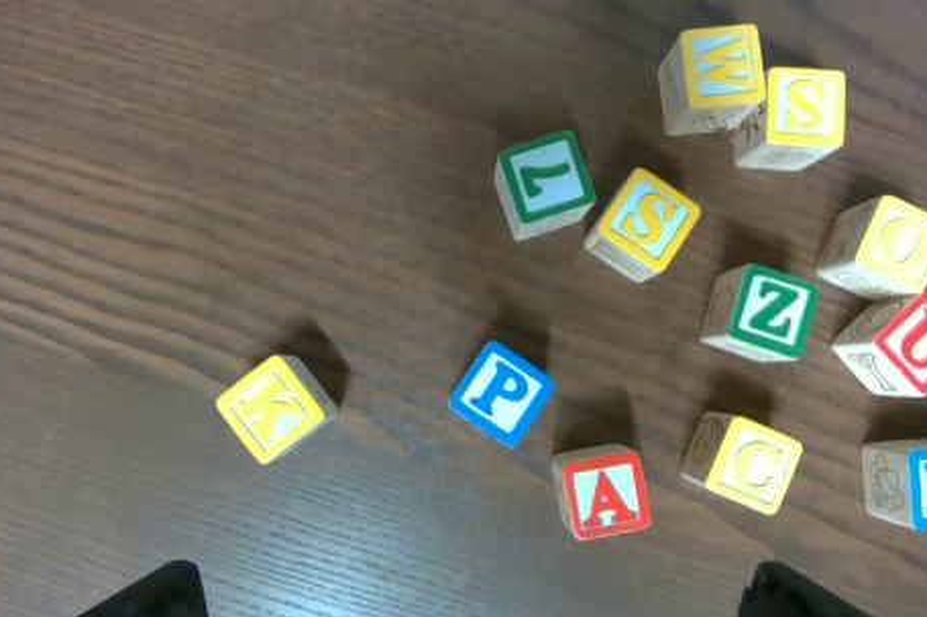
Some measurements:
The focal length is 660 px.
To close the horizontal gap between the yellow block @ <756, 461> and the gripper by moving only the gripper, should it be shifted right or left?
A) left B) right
B
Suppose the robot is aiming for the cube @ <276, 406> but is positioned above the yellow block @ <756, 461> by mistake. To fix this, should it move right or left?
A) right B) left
B
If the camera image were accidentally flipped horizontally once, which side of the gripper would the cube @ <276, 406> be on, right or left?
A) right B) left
A
